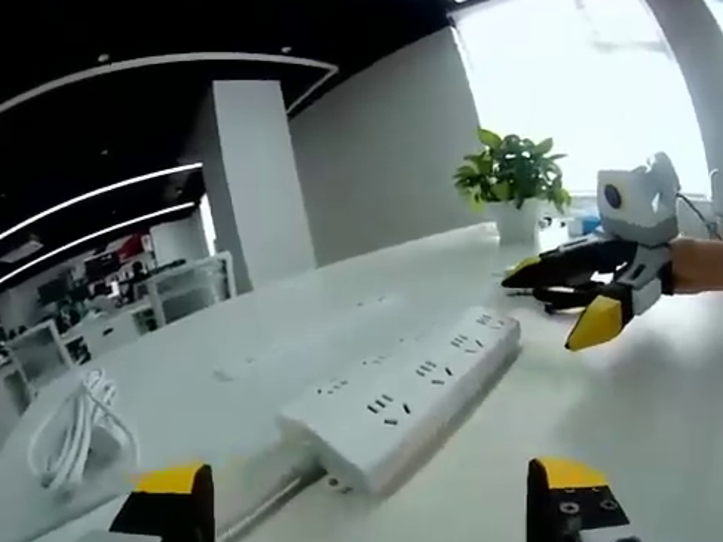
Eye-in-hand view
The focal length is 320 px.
**Question:** Give a pixel on a power strip, and its distance along the optical axis in mm. Not visible? Then just say "N/A".
**Answer:** column 409, row 394, 177 mm

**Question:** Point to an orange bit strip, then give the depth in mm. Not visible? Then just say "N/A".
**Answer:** N/A

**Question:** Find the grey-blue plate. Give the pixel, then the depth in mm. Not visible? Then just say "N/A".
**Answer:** N/A

**Question:** Locate the potted plant and estimate the distance from the camera (mm). Not visible? Then just say "N/A".
**Answer:** column 512, row 178, 812 mm

